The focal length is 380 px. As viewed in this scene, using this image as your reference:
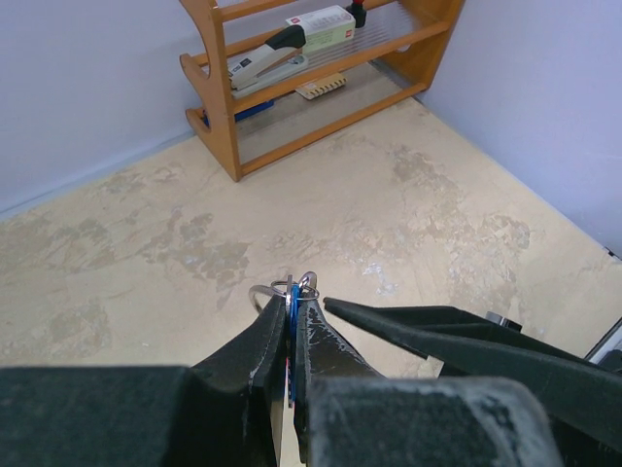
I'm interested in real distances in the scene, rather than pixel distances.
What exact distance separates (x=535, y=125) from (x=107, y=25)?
2.391 ft

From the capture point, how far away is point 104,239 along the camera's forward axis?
60.1 cm

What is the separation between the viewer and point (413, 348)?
150 millimetres

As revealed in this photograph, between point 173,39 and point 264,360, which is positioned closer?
point 264,360

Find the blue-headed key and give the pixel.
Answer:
(294, 304)

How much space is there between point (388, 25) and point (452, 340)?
72.6 cm

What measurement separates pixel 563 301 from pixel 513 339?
517mm

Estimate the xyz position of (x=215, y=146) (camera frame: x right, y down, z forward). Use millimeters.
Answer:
(-177, -159, 665)

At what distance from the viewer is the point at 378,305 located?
1.855ft

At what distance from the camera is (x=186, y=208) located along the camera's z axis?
0.64 metres

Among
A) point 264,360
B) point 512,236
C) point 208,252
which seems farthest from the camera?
point 512,236

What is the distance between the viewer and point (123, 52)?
0.58 m

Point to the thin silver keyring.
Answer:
[263,291]

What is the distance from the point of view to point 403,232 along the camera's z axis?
2.087 ft

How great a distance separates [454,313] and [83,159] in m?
0.70

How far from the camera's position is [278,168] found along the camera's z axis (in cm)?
69.6

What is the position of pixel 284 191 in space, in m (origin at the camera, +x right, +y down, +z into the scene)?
(-0.056, -0.080, 0.669)

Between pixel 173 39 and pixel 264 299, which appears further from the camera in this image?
pixel 173 39

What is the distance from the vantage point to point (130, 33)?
57.0cm
